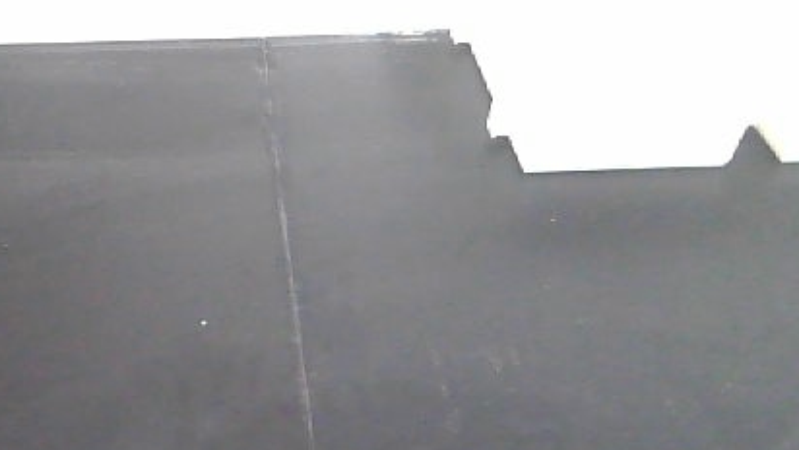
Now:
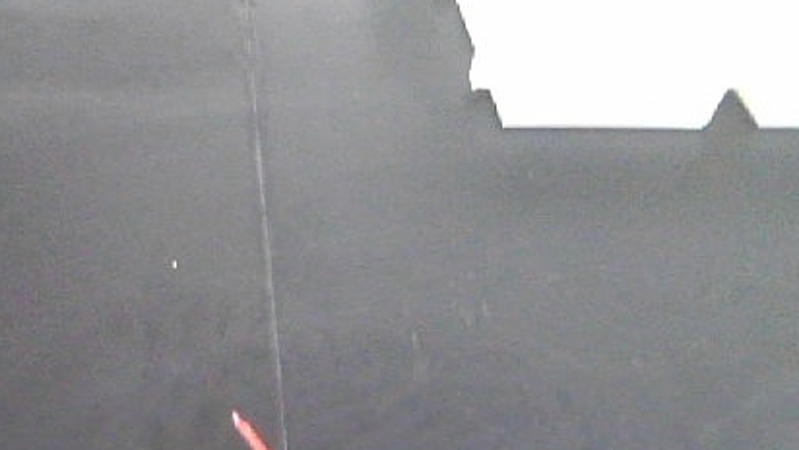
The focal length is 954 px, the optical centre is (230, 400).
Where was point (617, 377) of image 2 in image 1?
[651, 420]
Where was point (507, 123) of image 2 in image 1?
[528, 169]
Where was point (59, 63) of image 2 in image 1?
[85, 130]
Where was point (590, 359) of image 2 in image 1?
[622, 403]
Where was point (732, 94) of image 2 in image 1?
[752, 130]
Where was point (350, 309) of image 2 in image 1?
[378, 361]
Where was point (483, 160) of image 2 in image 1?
[506, 207]
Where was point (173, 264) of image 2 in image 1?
[202, 322]
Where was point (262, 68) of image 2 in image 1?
[283, 126]
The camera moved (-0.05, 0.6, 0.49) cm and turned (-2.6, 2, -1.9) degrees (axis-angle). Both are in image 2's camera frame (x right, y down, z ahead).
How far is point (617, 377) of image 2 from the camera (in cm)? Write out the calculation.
Same point in image 1: (651, 420)
Lens distortion: small
Corrected for the turn = (651, 420) rotated by (2.6, -2, 1.9) degrees = (612, 390)
Shift in y = 390 - 377 = 13 px
Pixels from centre = 390 - 400 = -10 px
Depth = (focal length × move down - pixels from centre × move ahead) / shift = (954 × 0.6 - (-10) × 0.49) / 13 = (572.4 - (-4.9)) / 13 = 577.3 / 13 = 44.4 cm
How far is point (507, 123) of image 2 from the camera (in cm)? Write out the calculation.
Same point in image 1: (528, 169)
Lens distortion: small
Corrected for the turn = (528, 169) rotated by (2.6, -2, 1.9) degrees = (503, 135)
Shift in y = 135 - 123 = 12 px
Pixels from centre = 135 - 400 = -265 px
Depth = (focal length × move down - pixels from centre × move ahead) / shift = (954 × 0.6 - (-265) × 0.49) / 12 = (572.4 - (-129.85)) / 12 = 702.25 / 12 = 58.5 cm
